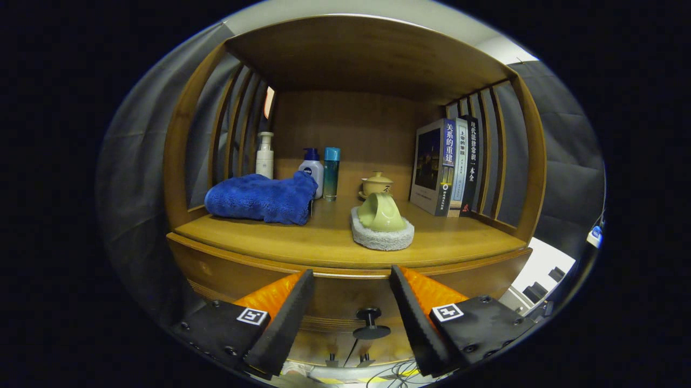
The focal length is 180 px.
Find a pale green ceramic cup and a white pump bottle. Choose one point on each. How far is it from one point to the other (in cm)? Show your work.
Pale green ceramic cup: at (378, 212), depth: about 19.5 cm
White pump bottle: at (265, 154), depth: about 37.1 cm
Gap in the image plane: about 27.3 cm
Depth gap = 37.1 - 19.5 = 17.6 cm
Distance = sqrt(gap in the image plane^2 + depth gap^2) = sqrt(27.3^2 + 17.6^2) = 32.5 cm
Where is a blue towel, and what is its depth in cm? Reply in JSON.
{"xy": [252, 197], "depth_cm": 20.8}
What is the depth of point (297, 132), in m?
0.445
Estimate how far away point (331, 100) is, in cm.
42.5
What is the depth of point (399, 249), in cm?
18.5
